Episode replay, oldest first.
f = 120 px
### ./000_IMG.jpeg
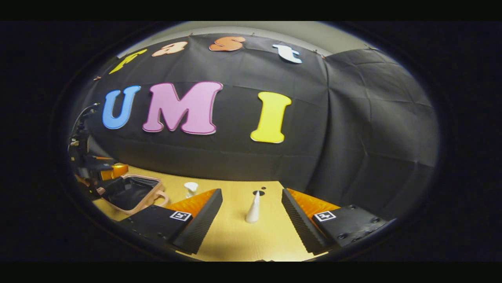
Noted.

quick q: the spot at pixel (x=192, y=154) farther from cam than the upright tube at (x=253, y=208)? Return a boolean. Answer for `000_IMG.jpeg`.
True
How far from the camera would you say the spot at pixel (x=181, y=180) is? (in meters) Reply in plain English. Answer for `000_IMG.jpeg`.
Along the camera's viewing axis, the spot at pixel (x=181, y=180) is 0.516 metres out.
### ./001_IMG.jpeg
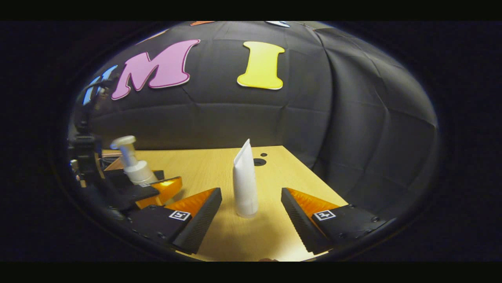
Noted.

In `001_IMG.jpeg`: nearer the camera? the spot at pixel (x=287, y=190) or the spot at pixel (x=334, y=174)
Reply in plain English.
Measured from the camera, the closer of the spot at pixel (x=287, y=190) and the spot at pixel (x=334, y=174) is the spot at pixel (x=287, y=190).
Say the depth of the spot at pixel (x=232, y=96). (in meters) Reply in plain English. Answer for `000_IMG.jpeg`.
The spot at pixel (x=232, y=96) appears at a camera distance of 0.440 metres.
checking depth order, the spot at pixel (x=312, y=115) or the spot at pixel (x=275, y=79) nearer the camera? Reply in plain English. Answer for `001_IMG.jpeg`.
Measured from the camera, the closer of the spot at pixel (x=312, y=115) and the spot at pixel (x=275, y=79) is the spot at pixel (x=275, y=79).
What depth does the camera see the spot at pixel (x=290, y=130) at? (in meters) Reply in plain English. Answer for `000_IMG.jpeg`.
The camera is separated from the spot at pixel (x=290, y=130) by 0.548 metres.
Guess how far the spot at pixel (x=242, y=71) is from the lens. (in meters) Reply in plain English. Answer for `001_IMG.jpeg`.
The camera is separated from the spot at pixel (x=242, y=71) by 0.301 metres.
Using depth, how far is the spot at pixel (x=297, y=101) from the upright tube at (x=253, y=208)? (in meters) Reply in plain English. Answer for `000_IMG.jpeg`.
The estimated distance from the upright tube at (x=253, y=208) to the spot at pixel (x=297, y=101) is 0.553 metres.
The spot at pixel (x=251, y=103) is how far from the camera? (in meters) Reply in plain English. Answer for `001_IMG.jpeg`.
As far as I can tell, the spot at pixel (x=251, y=103) is 0.382 metres from the camera.
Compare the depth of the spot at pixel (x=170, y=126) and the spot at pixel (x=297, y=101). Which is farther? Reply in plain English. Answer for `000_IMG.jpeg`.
Depth comparison of the spot at pixel (x=170, y=126) and the spot at pixel (x=297, y=101): the farther is the spot at pixel (x=297, y=101).
